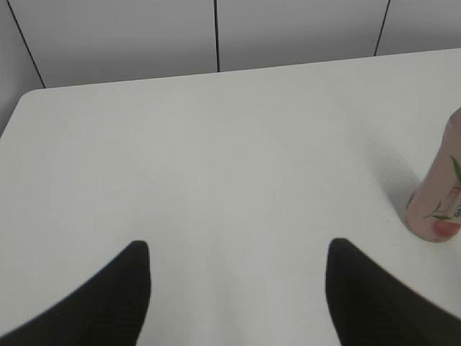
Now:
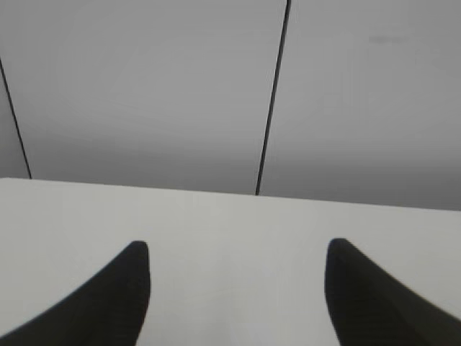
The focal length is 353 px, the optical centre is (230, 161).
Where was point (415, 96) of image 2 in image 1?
out of view
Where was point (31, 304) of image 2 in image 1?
[98, 138]
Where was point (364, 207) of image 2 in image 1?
[304, 66]
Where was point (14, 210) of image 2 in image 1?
[65, 99]
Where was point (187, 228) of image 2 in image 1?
[184, 93]
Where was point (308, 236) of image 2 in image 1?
[266, 86]
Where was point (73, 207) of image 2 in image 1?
[103, 92]
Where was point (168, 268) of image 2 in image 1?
[176, 113]
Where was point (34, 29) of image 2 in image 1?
out of view
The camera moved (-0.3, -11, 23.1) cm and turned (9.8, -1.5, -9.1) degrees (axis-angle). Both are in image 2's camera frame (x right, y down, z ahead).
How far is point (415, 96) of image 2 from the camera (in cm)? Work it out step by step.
Same point in image 1: out of view, so can't triangulate
Estimated depth: about 55.8 cm
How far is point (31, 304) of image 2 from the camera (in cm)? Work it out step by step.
Same point in image 1: (98, 138)
Lens distortion: small
Corrected for the turn = (98, 138) rotated by (-9.8, 1.5, 9.1) degrees = (109, 179)
Disparity in y = 179 - 304 = -125 px
Pixels from centre = 179 - 161 = 18 px
Depth = (focal length * move down - pixels from centre * move ahead) / disparity = (353 * (-11) - 18 * 23.1) / (-125) = (-3883 - 415.8) / (-125) = -4298.8 / (-125) = 34.4 cm
